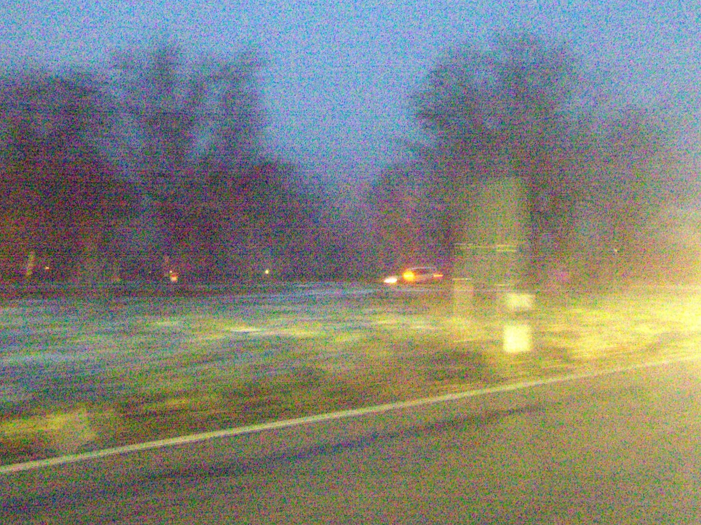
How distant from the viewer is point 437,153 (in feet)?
52.2

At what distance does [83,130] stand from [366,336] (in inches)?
541

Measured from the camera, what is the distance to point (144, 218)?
19915 mm

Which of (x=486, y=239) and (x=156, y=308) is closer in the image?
(x=486, y=239)

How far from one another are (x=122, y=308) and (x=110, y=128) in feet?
23.9

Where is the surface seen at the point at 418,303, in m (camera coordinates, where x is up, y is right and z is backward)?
(-1.14, 1.95, -15.32)

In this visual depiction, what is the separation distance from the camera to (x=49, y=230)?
76.3 ft

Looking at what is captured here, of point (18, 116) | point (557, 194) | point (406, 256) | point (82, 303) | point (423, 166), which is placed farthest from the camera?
point (406, 256)

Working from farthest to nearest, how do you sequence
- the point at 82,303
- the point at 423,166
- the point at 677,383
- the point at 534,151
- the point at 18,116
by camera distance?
the point at 534,151, the point at 423,166, the point at 82,303, the point at 18,116, the point at 677,383

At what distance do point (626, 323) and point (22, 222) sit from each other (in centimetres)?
2047

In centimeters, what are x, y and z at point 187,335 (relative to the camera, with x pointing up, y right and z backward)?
(-110, -257, -829)

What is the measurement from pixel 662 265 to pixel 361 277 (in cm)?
2962

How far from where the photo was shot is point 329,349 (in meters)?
7.56

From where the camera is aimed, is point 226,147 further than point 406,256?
No

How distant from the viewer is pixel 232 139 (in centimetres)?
2067

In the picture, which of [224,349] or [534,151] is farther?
[534,151]

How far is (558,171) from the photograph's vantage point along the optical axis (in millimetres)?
19727

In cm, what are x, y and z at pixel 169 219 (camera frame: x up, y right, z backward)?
(150, -660, -1922)

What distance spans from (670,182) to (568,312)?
12193 mm

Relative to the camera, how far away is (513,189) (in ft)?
28.4

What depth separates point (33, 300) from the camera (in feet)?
46.5

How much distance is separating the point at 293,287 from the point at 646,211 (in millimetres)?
18136

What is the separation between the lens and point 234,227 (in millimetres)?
22287
